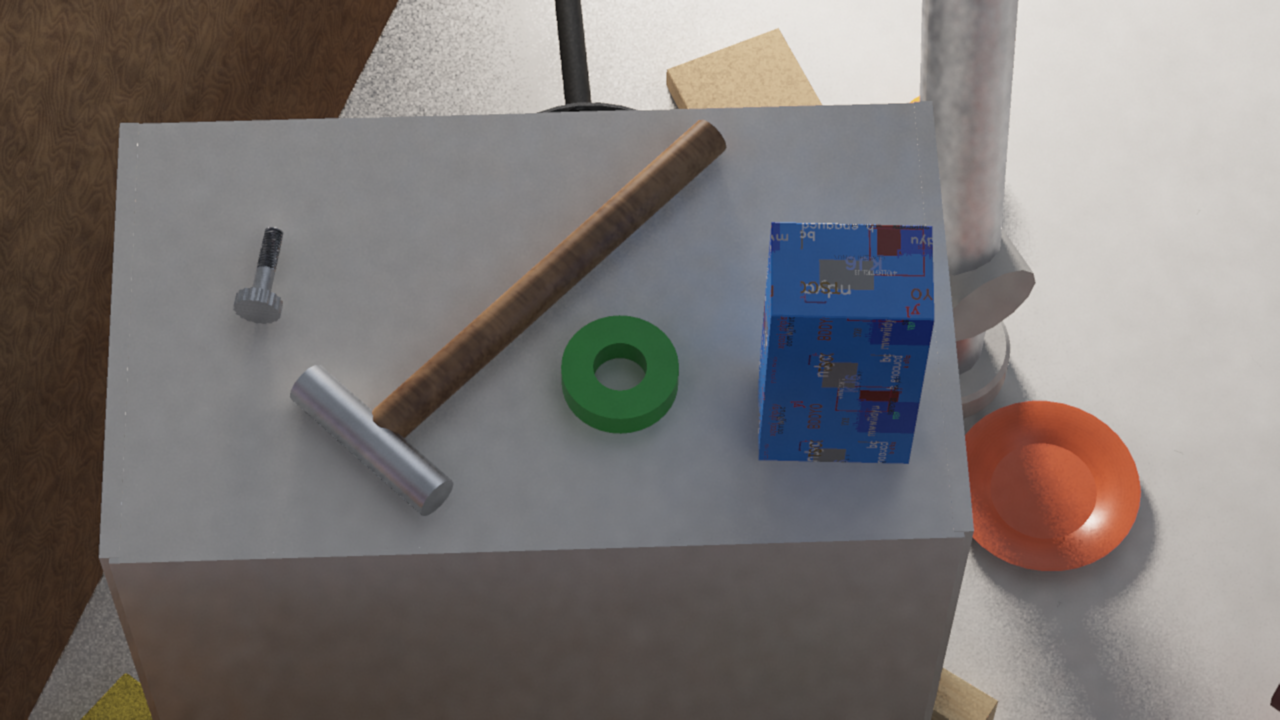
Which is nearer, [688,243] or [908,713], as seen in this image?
[688,243]

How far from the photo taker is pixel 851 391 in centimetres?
180.8

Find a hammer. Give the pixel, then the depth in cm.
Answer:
[493,330], 189.9 cm

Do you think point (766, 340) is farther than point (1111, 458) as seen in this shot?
No

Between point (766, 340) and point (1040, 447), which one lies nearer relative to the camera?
point (766, 340)

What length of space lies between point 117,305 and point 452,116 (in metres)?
0.241

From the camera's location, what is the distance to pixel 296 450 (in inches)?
74.30

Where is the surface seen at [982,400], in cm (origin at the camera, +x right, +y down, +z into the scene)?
(27.2, 3.2, 254.5)

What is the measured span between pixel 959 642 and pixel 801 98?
0.496 m

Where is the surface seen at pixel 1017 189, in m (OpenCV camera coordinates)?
(0.314, -0.142, 2.665)

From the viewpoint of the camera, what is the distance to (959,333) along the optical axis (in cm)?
243.7

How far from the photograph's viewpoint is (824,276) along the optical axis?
5.728 ft

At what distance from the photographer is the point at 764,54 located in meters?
2.698

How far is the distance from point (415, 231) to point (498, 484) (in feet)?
0.594

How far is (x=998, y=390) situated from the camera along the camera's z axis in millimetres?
2561

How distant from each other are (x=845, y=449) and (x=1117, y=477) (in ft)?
2.307

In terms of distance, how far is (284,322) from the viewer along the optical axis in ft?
6.328

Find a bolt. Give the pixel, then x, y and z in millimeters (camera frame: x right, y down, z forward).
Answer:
[260,294], at (-226, -39, 1905)

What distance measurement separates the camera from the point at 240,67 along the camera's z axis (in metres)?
2.735
